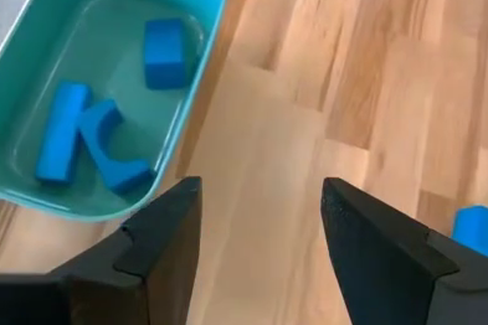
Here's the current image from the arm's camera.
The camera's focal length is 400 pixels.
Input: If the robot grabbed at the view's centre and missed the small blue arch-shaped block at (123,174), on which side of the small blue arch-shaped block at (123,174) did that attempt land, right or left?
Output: right
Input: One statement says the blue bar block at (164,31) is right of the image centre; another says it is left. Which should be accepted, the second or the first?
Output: the second
